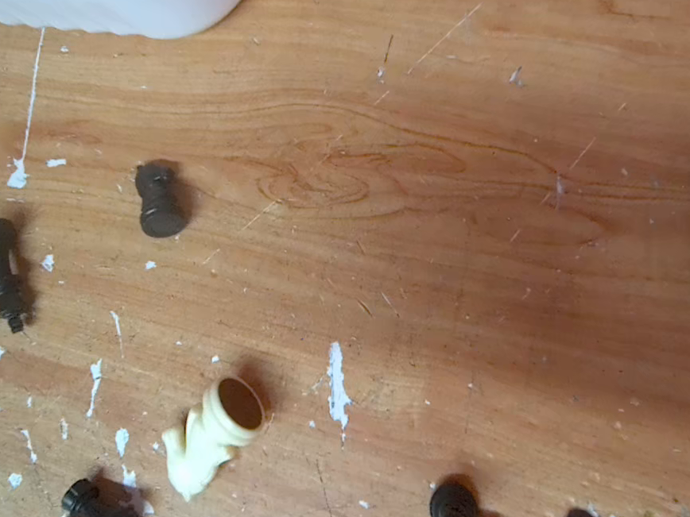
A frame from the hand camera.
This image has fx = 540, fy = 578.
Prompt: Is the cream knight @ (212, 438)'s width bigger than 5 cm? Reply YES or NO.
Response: NO.

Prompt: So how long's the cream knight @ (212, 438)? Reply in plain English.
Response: 4.4 cm end to end.

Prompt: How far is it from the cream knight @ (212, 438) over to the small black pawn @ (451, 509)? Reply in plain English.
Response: roughly 8.4 cm

